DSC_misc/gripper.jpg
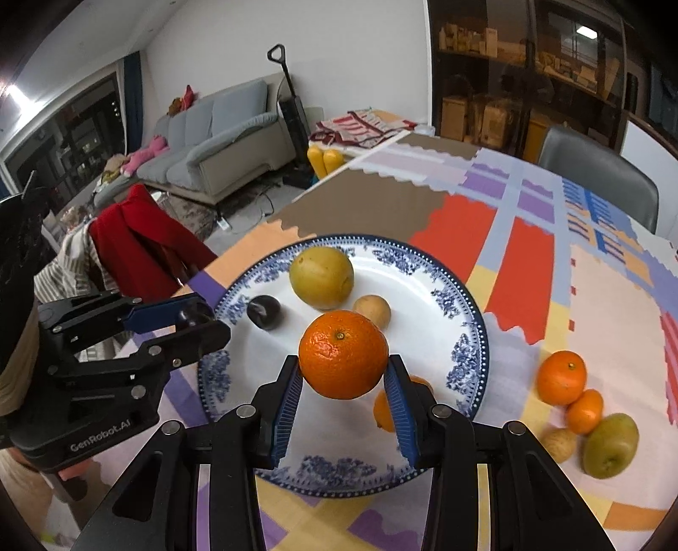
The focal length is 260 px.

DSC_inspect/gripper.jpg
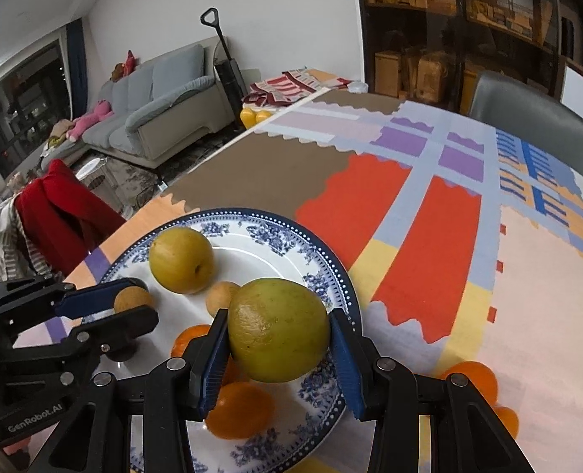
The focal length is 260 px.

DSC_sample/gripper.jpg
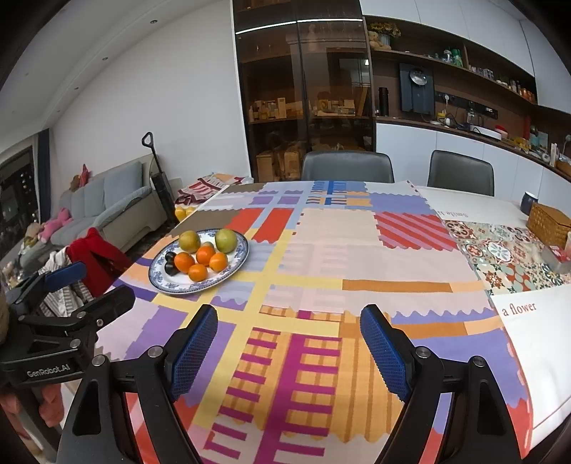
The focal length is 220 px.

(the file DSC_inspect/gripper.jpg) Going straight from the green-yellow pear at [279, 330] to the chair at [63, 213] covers forty-seven centimetres.
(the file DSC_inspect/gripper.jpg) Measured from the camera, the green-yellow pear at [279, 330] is nine centimetres away.
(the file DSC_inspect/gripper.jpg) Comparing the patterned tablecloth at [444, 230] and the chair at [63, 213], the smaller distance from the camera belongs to the patterned tablecloth.
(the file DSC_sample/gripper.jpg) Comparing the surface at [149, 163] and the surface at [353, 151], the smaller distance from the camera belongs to the surface at [353, 151].
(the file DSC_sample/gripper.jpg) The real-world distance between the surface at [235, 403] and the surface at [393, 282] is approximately twenty-nine centimetres.
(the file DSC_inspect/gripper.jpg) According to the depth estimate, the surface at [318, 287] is seventeen centimetres from the camera.
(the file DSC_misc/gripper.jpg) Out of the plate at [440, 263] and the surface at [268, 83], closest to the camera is the plate at [440, 263].
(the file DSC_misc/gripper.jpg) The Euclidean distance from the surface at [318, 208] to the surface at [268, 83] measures one hundred ninety-seven centimetres.
